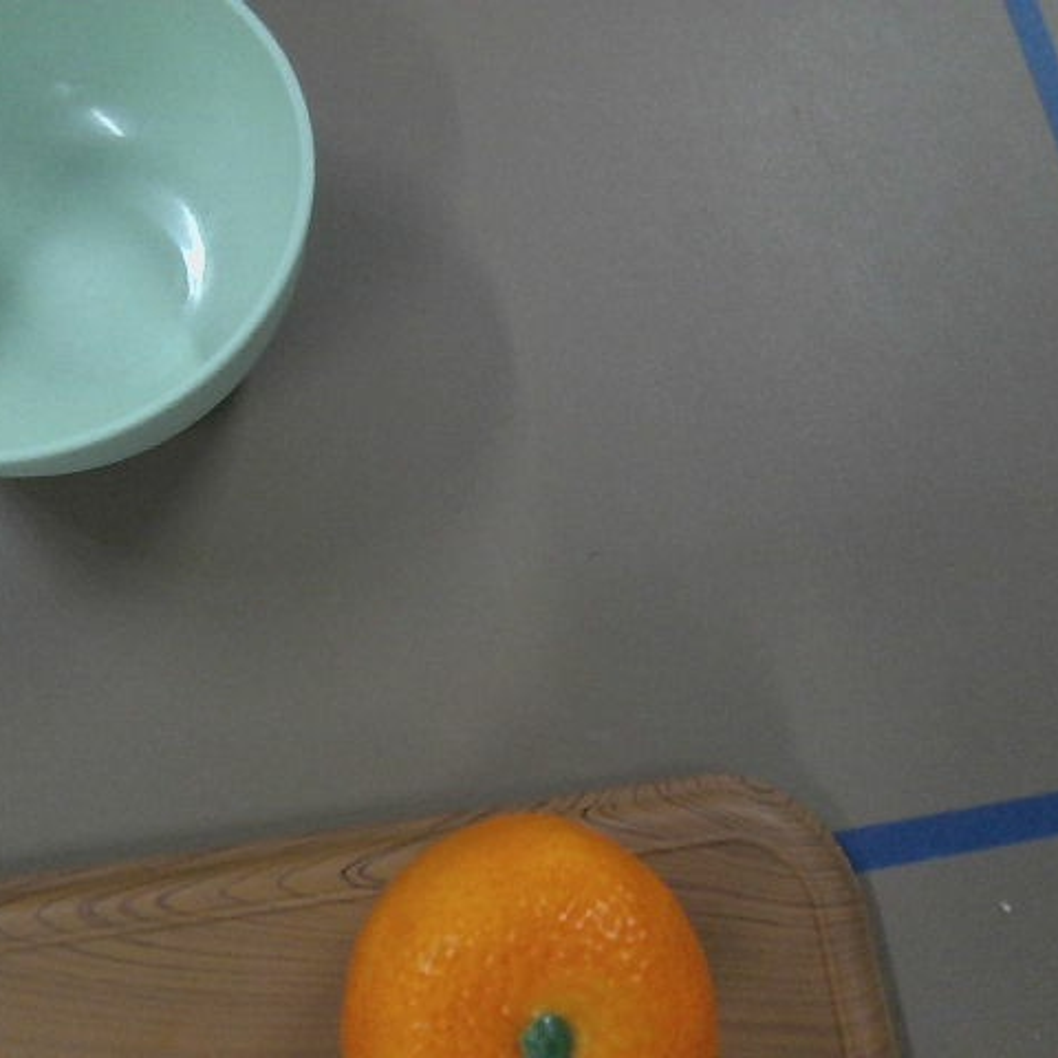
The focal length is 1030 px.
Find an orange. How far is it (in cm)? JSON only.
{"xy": [527, 937], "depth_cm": 18.2}
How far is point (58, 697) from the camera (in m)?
0.254
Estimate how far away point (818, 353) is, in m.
0.281
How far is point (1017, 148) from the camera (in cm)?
29.9
